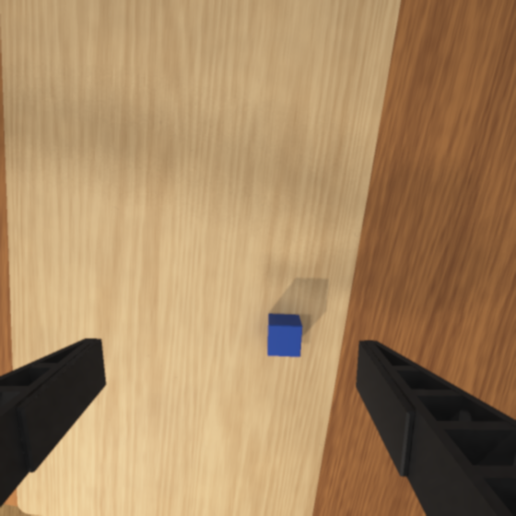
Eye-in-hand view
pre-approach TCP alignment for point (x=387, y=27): 9.5 cm to the right, then 16.6 cm up.
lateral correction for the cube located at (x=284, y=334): 2.7 cm to the right.
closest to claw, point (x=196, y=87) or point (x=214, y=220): Point (x=214, y=220).
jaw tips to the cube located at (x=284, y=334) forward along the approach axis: 11.4 cm.
